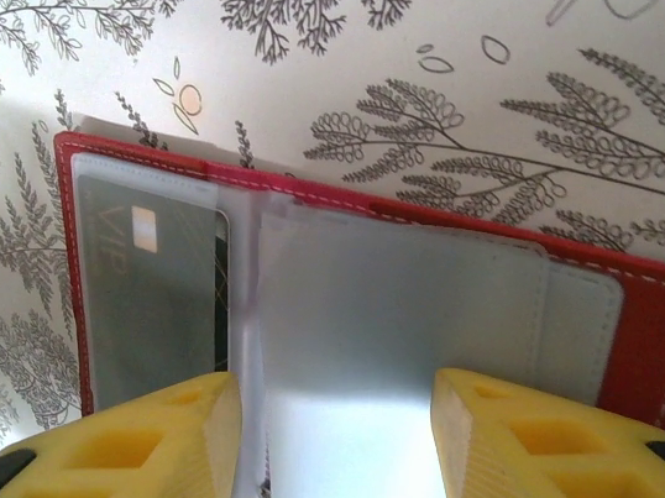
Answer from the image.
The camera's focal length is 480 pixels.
Question: With col = 1 - int(2 * x / width), which index would the black credit card located at (x=152, y=249) get, column 1 or column 0? Format: JSON
Answer: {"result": "column 1"}

Question: If sunlight bounced off a mirror at the wallet and landed on the black credit card located at (x=152, y=249), which way in the frame would the reflected light travel, left or right? Format: JSON
Answer: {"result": "left"}

